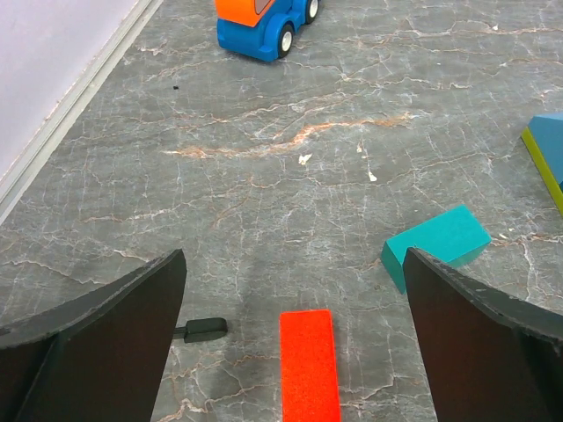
(1) For this image, determine the depth of the red block seen at (308, 365).
1) 10 centimeters
2) 17 centimeters
3) 6 centimeters
Solution: 2
(2) Work out how far the table seen at (290, 149) is from the camera's viewpoint.
1) 27 centimeters
2) 56 centimeters
Solution: 1
(3) Estimate how far from the lens the teal block seen at (435, 242) is.
1) 19 centimeters
2) 13 centimeters
Solution: 1
(4) distance from camera to the point at (86, 106)?
1) 56 centimeters
2) 10 centimeters
3) 31 centimeters
4) 17 centimeters
Solution: 3
(5) Guess how far the point at (137, 201) is from the lens.
1) 26 centimeters
2) 16 centimeters
Solution: 1
(6) What's the length of the vector from the red block seen at (308, 365) to the table seen at (290, 149)?
1) 15 centimeters
2) 7 centimeters
Solution: 1
